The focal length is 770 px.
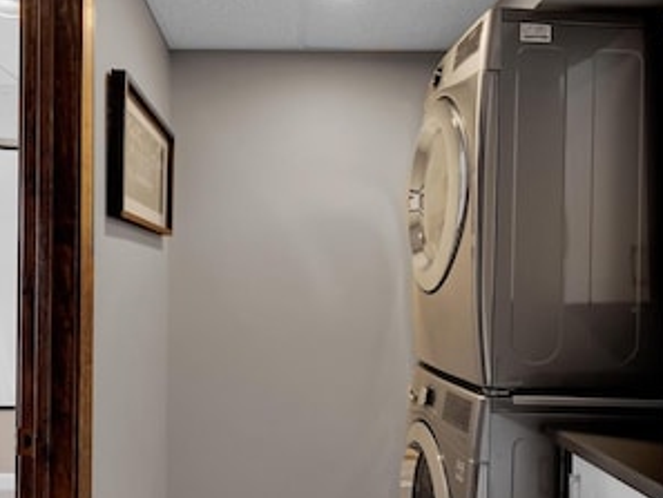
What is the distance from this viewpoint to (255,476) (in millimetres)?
2904

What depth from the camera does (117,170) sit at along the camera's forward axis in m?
1.94

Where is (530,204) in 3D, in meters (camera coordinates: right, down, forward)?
(0.50, -0.11, 1.96)

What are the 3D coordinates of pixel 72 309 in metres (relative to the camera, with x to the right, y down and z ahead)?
(-0.56, 0.13, 1.62)

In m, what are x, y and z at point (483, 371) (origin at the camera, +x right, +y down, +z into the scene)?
(0.38, 0.31, 1.93)

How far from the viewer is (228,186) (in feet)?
9.67

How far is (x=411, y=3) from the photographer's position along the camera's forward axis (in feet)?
8.26

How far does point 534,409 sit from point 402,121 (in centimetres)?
141

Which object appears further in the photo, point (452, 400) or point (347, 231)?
point (347, 231)

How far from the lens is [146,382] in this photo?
246cm

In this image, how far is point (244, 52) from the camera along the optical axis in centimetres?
298

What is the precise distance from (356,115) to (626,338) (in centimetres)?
142

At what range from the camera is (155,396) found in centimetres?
264

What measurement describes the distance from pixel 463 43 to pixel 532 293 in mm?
717

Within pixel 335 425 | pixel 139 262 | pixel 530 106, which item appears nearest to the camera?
pixel 530 106

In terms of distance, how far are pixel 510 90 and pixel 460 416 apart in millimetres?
848

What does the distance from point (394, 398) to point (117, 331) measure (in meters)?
1.27

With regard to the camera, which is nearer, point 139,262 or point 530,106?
point 530,106

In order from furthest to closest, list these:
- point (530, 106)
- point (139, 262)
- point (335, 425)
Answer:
point (335, 425) → point (139, 262) → point (530, 106)

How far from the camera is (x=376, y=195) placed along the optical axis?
117 inches

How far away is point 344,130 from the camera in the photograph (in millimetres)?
2982

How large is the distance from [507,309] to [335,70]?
1414 mm

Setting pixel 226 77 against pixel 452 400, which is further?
pixel 226 77
